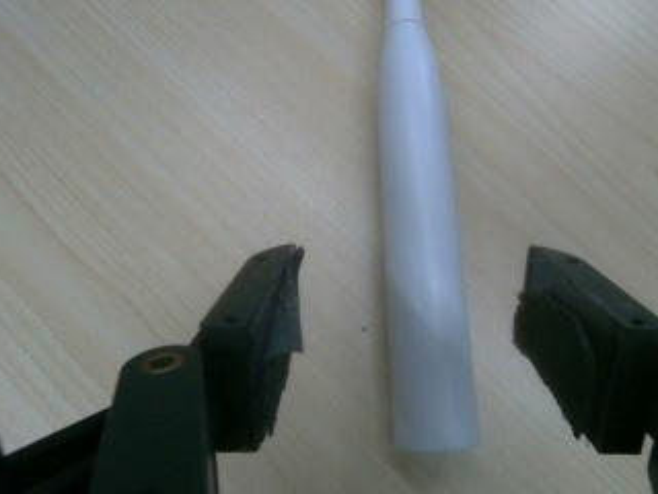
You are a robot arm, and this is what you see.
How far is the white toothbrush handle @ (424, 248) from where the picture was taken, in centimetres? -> 13.9
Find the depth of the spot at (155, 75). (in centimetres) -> 18.0
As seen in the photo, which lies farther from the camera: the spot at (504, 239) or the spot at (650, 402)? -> spot at (504, 239)
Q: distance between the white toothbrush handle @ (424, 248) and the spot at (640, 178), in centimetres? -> 10.9
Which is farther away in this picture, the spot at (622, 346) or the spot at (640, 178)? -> spot at (640, 178)
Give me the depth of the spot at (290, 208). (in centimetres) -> 16.6
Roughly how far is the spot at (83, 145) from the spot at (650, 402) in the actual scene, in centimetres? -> 18.5
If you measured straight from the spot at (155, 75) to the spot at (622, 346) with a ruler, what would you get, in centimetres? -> 18.0
